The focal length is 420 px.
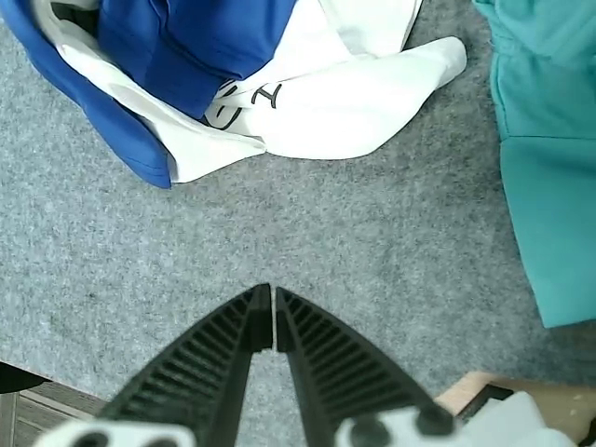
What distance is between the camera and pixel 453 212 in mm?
236

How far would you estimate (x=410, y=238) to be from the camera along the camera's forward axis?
24.5 centimetres

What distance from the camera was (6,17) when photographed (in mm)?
177

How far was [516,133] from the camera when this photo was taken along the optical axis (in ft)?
0.706

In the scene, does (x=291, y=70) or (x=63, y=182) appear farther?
(x=63, y=182)

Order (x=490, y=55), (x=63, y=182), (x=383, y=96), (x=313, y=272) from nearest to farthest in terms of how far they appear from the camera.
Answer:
(x=383, y=96)
(x=490, y=55)
(x=313, y=272)
(x=63, y=182)

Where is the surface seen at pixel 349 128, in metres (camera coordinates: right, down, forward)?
(0.028, -0.051, 0.223)

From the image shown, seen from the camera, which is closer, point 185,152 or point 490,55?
point 490,55

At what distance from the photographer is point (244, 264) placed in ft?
0.921

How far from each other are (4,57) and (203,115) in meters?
0.220

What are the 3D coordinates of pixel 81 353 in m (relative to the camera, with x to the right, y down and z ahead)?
(-0.168, 0.100, 0.329)

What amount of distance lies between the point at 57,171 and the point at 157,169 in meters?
0.115

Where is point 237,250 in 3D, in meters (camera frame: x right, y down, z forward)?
(-0.039, 0.018, 0.282)

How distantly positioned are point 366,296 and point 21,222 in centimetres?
28.6

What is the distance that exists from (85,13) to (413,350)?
0.829 ft

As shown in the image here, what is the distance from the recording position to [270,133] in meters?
0.252

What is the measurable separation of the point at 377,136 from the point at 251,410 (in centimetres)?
19.6

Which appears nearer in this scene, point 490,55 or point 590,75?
point 590,75

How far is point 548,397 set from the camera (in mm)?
228

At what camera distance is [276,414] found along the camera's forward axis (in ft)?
0.910

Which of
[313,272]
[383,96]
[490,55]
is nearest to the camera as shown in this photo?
[383,96]

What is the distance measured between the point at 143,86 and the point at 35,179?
16.6 centimetres

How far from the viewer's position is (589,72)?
207 mm
